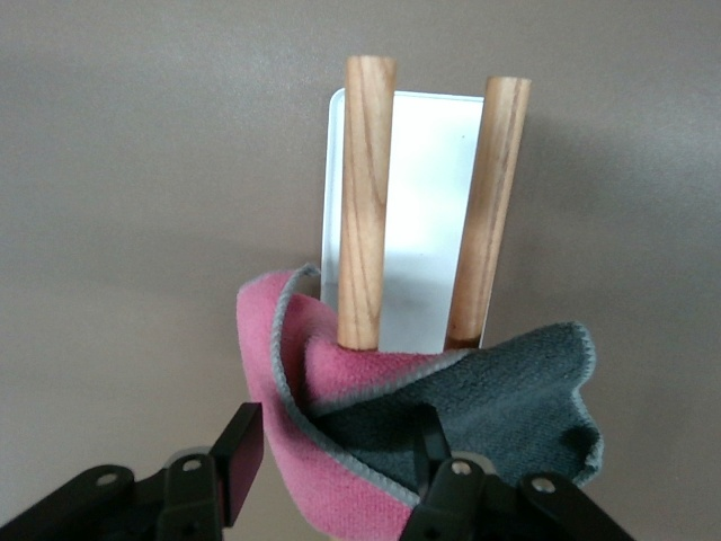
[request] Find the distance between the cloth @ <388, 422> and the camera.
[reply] Around 16.2 cm.
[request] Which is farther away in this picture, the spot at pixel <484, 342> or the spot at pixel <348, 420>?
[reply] The spot at pixel <484, 342>.
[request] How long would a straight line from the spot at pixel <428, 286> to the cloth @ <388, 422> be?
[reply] Around 12.8 cm.
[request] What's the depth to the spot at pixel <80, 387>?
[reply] Around 33.1 cm.
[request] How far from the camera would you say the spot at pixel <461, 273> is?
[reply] Around 17.0 cm.
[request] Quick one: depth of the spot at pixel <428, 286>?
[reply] Around 27.7 cm.
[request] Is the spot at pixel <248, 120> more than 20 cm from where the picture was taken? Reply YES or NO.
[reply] YES.
